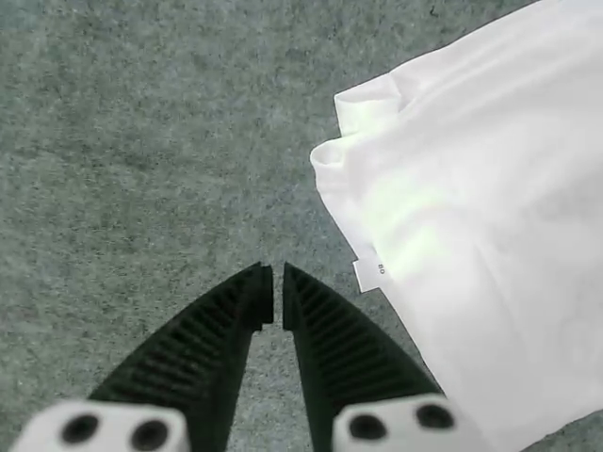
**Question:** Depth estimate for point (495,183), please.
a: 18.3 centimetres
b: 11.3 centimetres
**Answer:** a

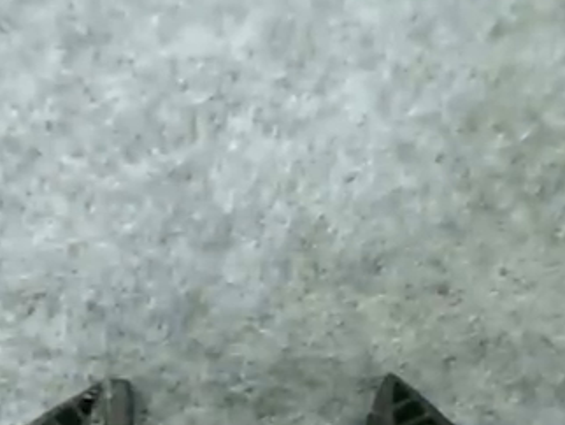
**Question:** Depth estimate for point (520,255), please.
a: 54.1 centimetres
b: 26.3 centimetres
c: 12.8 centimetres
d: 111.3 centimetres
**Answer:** c

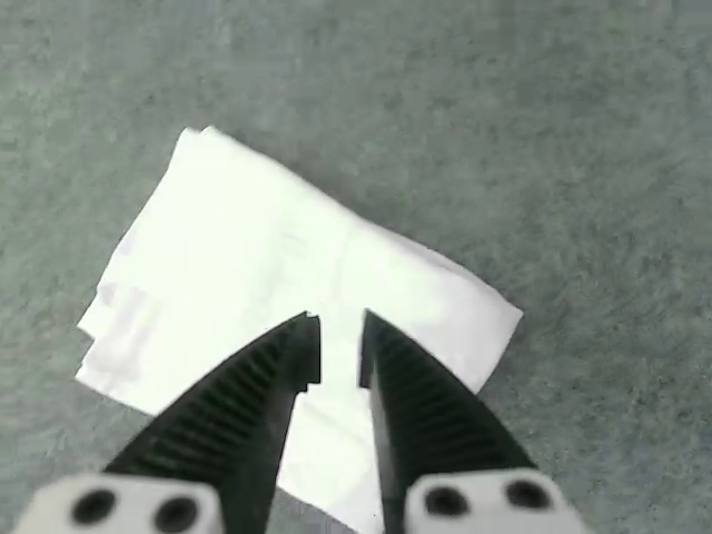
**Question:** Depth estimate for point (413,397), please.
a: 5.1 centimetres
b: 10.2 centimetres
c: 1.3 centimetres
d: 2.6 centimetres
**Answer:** b

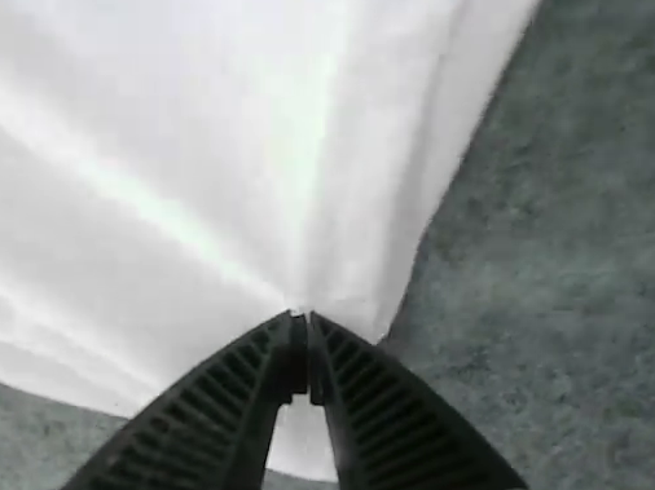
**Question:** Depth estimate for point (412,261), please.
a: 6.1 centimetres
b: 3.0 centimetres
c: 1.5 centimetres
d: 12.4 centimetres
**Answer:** d

